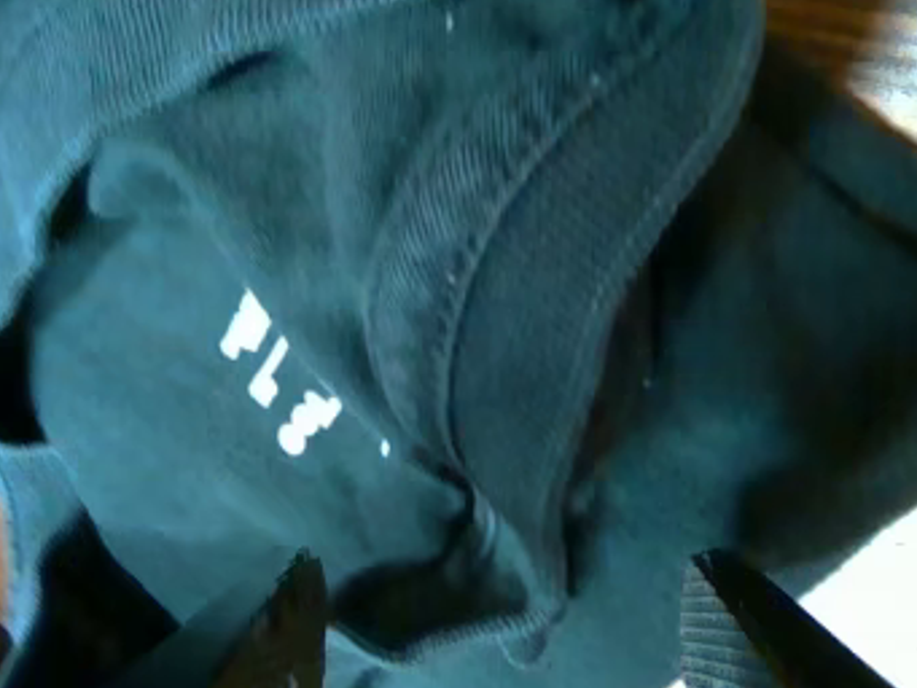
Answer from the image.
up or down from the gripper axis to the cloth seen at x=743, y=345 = up
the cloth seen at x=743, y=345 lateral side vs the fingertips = right
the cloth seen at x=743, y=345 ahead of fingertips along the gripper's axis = 1.5 centimeters
